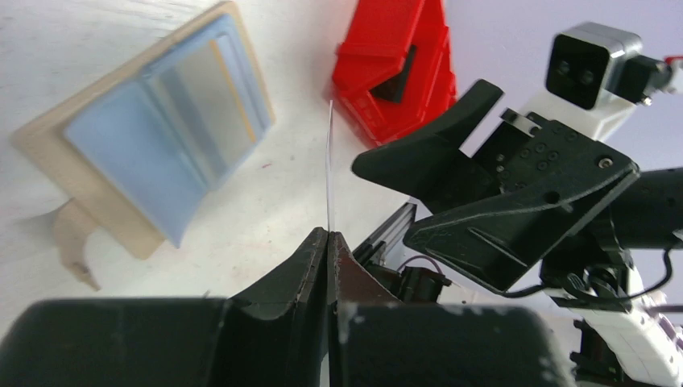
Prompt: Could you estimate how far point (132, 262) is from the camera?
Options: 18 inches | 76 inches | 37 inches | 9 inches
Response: 9 inches

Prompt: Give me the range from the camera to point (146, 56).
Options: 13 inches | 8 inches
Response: 8 inches

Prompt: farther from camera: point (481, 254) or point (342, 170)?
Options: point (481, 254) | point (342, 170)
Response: point (342, 170)

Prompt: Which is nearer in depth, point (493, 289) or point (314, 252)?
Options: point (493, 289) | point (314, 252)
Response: point (314, 252)

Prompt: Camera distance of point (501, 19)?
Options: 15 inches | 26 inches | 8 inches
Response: 26 inches

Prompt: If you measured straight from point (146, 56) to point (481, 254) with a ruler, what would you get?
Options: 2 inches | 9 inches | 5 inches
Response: 9 inches

